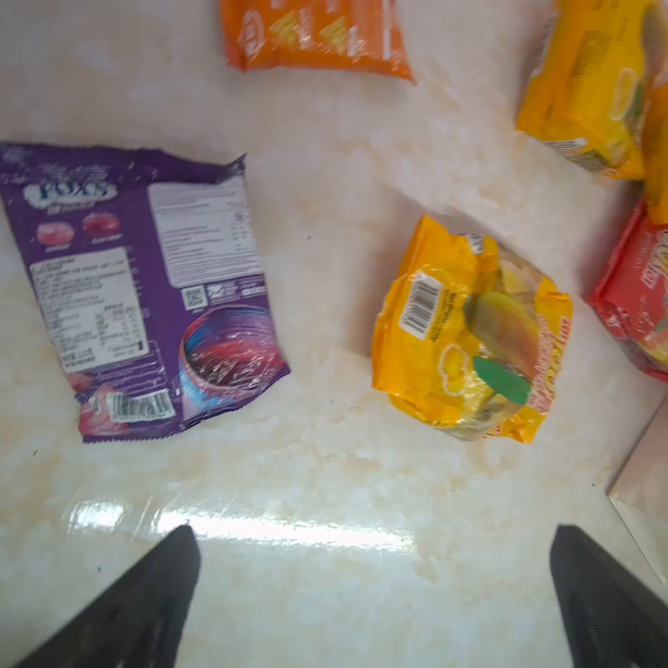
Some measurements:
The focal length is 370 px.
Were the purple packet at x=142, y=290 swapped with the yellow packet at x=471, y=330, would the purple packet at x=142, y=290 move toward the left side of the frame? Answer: no
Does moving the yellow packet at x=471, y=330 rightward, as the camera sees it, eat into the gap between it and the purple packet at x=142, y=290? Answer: no
